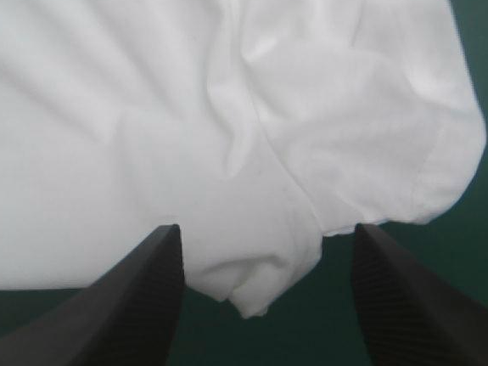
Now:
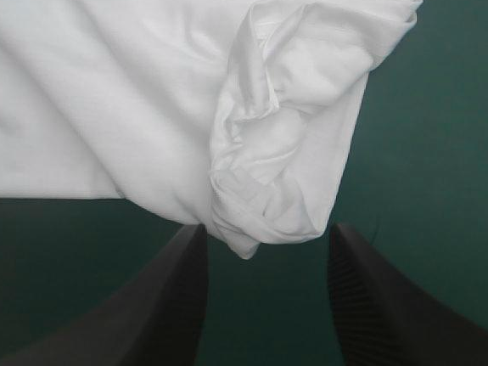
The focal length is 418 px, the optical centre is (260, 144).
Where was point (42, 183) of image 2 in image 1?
out of view
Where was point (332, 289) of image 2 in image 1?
on the gripper
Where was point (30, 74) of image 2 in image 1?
out of view
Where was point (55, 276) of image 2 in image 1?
[21, 309]
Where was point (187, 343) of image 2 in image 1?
on the gripper
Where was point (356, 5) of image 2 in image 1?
out of view
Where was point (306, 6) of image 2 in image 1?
out of view
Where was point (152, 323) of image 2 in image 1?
on the gripper
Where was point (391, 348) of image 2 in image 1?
on the gripper
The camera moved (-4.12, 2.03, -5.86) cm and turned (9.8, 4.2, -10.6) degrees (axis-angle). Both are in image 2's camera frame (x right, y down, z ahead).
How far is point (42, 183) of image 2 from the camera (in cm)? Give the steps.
Match in image 1: out of view, so can't triangulate
Estimated depth ≈ 26.7 cm
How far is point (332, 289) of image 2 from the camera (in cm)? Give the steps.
Match in image 1: it moves with the camera, so can't triangulate
Estimated depth ≈ 11.5 cm
